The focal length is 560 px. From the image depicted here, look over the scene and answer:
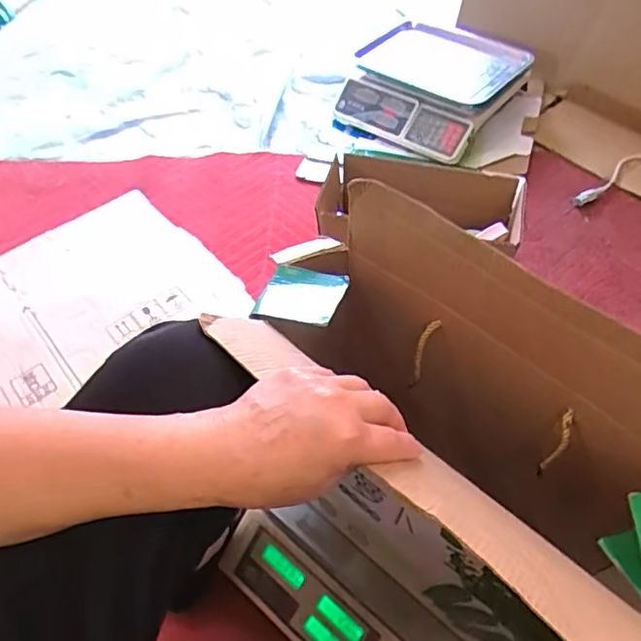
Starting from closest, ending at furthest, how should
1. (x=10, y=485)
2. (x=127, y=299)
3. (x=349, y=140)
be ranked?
1. (x=10, y=485)
2. (x=127, y=299)
3. (x=349, y=140)

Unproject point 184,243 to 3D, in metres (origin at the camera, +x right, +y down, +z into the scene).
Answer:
(-0.260, -0.147, 1.061)

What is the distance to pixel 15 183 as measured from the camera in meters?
1.23

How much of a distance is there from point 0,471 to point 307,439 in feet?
0.53

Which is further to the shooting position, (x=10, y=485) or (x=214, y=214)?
(x=214, y=214)

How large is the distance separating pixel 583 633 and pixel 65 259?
3.369 ft

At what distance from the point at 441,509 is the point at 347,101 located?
3.806ft

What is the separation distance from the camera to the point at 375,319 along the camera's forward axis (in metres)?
0.59

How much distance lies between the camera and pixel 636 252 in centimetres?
101.9

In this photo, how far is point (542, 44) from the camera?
4.156 ft

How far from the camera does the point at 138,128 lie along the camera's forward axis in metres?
1.34

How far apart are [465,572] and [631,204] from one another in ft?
3.09

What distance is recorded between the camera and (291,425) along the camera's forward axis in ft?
1.00

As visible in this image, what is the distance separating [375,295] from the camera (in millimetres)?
566

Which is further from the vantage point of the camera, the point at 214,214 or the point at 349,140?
the point at 349,140

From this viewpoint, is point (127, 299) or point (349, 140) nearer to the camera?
point (127, 299)

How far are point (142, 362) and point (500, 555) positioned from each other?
261 millimetres

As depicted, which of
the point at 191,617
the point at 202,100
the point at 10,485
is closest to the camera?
the point at 10,485

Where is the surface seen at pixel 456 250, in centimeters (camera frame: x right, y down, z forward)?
(10.6, -5.5, 43.2)

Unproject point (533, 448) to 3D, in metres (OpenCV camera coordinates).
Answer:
(0.198, 0.119, 0.517)

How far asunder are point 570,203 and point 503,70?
1.111 feet

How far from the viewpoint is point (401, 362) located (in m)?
0.60

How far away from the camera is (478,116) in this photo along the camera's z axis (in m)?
1.20
